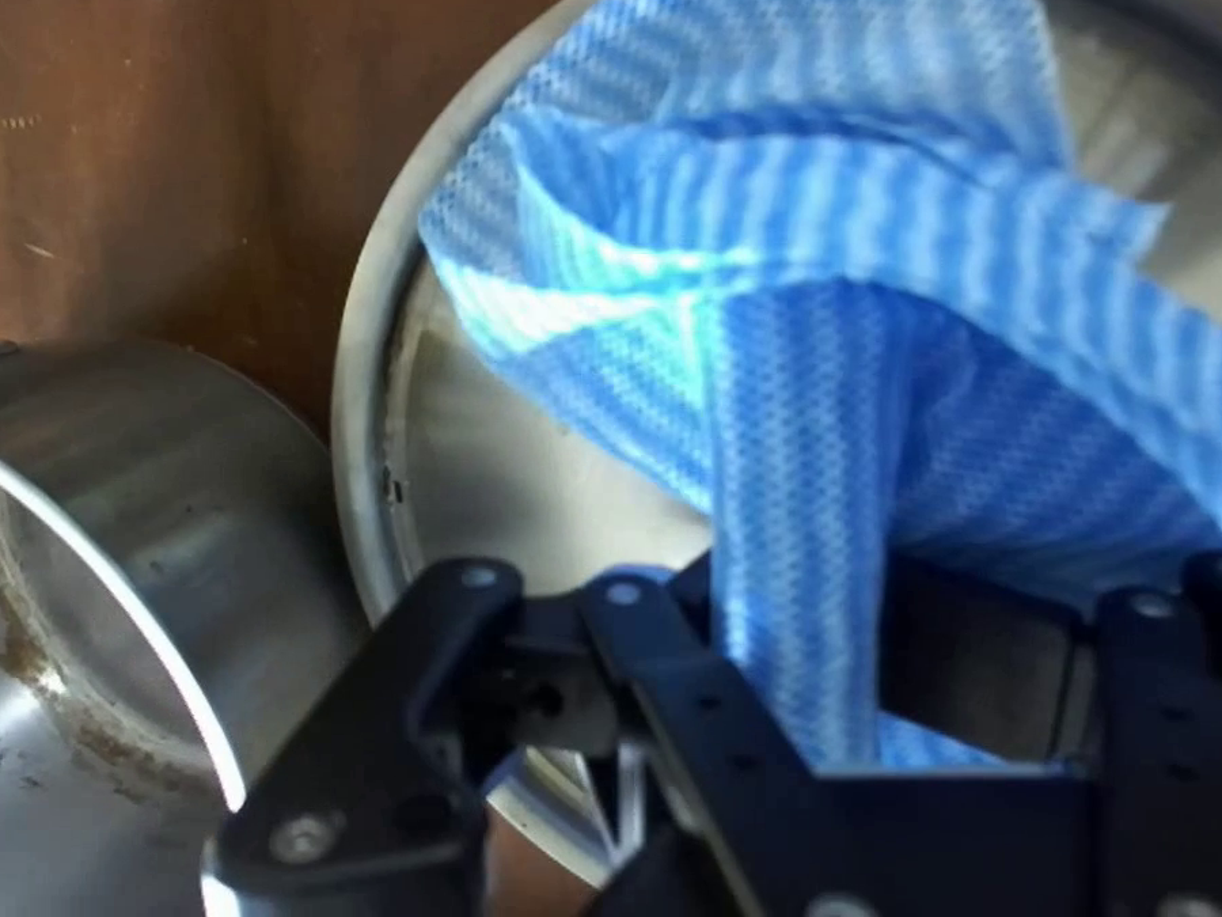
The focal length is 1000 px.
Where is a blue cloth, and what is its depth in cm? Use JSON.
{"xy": [782, 253], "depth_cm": 11.7}
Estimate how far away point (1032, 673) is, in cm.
10.1
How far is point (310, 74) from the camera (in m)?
0.216
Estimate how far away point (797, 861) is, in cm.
7.5
